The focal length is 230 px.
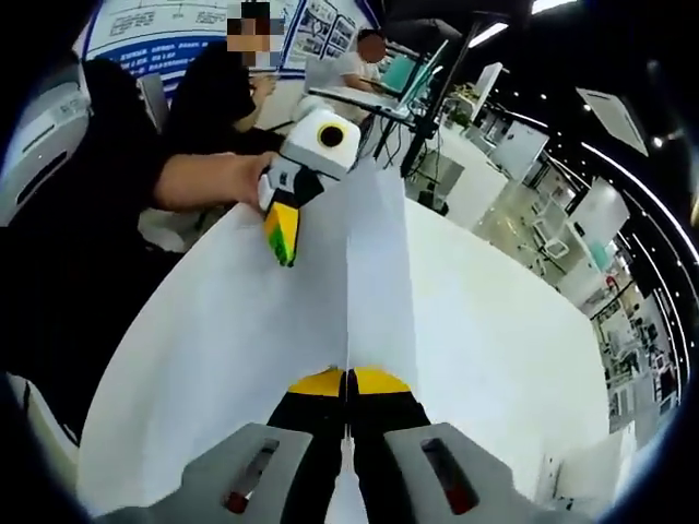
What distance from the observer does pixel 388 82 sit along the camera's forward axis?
1061 millimetres

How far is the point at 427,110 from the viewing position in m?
0.573

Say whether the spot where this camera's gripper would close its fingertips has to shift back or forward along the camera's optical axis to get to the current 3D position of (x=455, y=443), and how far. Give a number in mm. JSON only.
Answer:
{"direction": "back", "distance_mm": 81}

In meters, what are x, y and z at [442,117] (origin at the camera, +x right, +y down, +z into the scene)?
(1.224, -1.926, 2.351)

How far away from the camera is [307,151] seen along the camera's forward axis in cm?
20.5

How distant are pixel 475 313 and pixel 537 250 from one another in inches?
129.82

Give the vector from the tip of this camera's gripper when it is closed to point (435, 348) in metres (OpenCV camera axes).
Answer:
(0.091, 0.043, 0.118)

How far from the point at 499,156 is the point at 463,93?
1060 mm

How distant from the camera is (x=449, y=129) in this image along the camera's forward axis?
7.737 ft

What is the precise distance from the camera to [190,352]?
160 millimetres

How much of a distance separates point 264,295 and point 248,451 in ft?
0.625

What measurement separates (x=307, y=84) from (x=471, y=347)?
2116 millimetres

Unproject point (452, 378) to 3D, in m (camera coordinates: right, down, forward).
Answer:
(0.121, 0.131, 0.225)

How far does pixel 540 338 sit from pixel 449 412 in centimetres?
29.9

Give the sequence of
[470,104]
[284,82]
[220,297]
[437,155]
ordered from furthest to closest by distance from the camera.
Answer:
[470,104] → [284,82] → [437,155] → [220,297]

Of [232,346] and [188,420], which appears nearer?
[188,420]

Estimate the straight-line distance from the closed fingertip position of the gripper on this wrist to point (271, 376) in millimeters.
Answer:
101

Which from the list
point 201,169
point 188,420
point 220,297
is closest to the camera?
point 188,420

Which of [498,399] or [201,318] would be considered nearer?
[201,318]

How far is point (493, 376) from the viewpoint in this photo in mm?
241

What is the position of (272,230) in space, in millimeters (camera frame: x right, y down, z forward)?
(-62, -28, 179)

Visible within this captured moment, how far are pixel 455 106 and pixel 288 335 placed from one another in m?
3.382

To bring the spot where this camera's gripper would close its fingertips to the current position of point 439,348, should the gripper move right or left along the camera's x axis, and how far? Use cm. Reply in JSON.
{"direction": "right", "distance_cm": 9.8}

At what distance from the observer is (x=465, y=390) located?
218 mm

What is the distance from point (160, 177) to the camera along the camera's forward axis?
0.279 meters

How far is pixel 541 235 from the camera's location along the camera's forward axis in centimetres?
223.9
